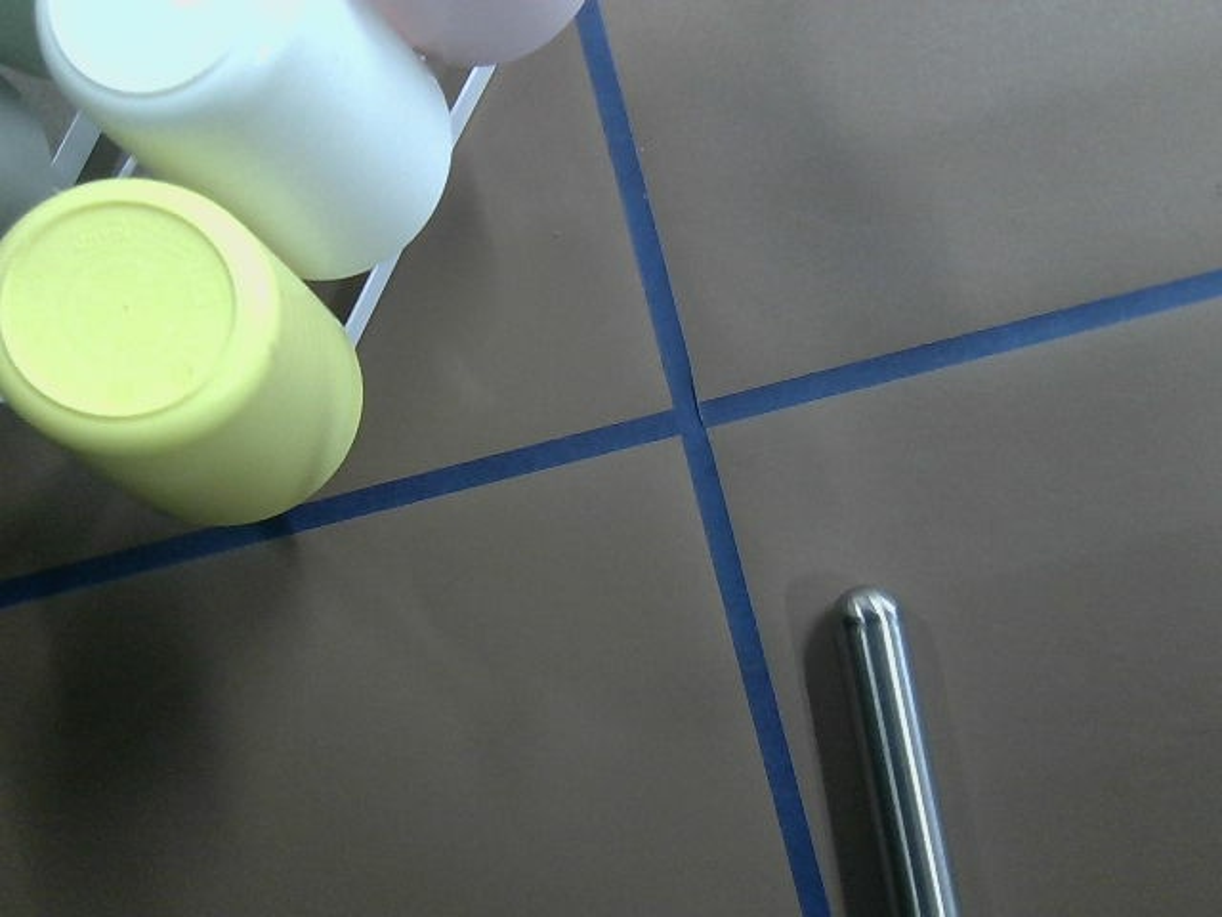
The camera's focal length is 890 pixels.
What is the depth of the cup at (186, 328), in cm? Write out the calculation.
Actual size ≈ 5.6 cm
Edge pixels: (94, 465), (251, 233)
Size in pixels = √((251 − 94)² + (465 − 233)²) = 280 px
Depth = focal length × actual size / size in pixels = 890 × 5.6 / 280 = 17.8 cm
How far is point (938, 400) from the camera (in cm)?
32.1
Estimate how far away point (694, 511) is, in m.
0.324
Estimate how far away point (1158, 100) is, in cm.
32.0
